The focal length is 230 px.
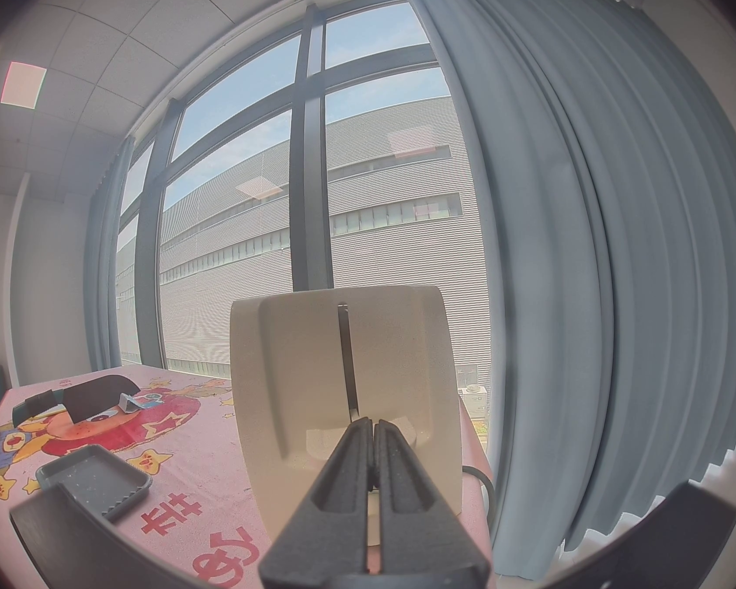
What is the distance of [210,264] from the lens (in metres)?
1.061

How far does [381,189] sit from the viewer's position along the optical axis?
0.775 metres

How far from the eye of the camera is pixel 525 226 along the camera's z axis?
0.398 m

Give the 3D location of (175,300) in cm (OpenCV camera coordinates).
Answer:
(-123.9, 2.4, 119.8)

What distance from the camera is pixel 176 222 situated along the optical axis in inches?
48.19

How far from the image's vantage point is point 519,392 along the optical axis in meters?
0.401

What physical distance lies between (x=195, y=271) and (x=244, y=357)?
4.564 feet

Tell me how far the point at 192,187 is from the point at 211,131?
37.2 cm

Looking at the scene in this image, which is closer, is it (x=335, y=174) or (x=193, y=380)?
(x=193, y=380)

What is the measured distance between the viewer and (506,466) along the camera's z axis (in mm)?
407

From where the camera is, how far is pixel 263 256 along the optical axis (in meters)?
0.925

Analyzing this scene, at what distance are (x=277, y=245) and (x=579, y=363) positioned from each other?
3.372ft

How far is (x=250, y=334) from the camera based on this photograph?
94 mm

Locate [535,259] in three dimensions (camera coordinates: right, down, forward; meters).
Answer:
(0.332, -0.074, 0.386)

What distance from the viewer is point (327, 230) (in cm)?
83.0

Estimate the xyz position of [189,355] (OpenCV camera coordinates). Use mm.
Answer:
(-1085, 357, 1140)

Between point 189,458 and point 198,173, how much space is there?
5.374 ft

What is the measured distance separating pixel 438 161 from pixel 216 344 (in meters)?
1.296

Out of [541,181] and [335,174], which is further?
[335,174]

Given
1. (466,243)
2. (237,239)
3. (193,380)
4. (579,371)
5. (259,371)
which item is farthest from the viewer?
(237,239)

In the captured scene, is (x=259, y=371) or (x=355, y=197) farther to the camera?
(x=355, y=197)

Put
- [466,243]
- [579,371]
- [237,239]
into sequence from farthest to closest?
[237,239] > [466,243] > [579,371]

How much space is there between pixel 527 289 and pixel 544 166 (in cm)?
27.0
